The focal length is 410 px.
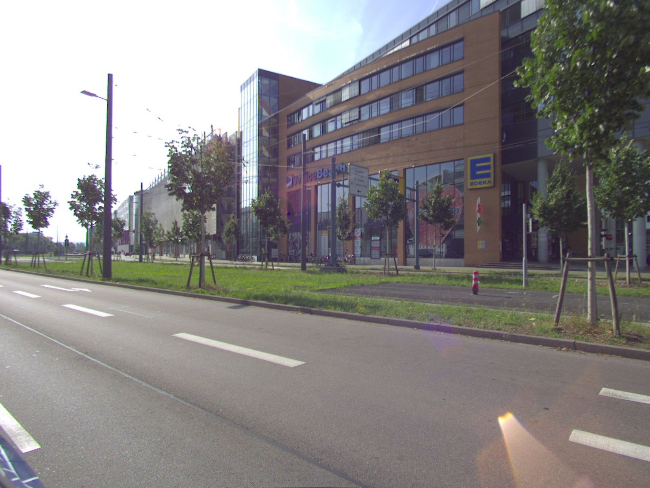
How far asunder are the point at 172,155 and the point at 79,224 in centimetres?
1116

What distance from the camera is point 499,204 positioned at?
1472 inches

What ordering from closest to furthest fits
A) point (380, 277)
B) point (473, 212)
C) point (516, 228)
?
point (380, 277) < point (473, 212) < point (516, 228)

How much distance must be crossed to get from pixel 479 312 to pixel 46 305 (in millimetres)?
11350

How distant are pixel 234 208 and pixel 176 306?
65448 mm

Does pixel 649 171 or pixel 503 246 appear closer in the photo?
pixel 649 171

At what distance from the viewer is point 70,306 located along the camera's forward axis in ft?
35.4

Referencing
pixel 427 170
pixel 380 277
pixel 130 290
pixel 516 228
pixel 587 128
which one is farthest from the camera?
pixel 427 170

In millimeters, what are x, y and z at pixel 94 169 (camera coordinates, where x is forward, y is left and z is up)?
(22115, 12664, 3969)

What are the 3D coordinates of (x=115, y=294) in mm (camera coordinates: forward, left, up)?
(13666, 7120, -1650)

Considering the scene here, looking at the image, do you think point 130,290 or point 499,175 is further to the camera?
point 499,175

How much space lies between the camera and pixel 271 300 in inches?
416

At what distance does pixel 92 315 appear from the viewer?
906 cm

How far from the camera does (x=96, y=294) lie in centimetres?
1358

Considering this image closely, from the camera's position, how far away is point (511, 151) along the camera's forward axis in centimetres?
3981

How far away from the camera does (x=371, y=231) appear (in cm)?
4979

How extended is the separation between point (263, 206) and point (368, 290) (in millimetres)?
16363

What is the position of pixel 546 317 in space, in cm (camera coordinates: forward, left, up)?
(846, -459, -147)

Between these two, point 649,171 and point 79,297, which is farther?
point 649,171

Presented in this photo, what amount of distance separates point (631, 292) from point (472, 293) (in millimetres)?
5814

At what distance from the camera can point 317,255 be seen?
45.3m

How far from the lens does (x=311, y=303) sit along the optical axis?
1039 cm

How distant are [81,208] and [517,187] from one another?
1795 inches
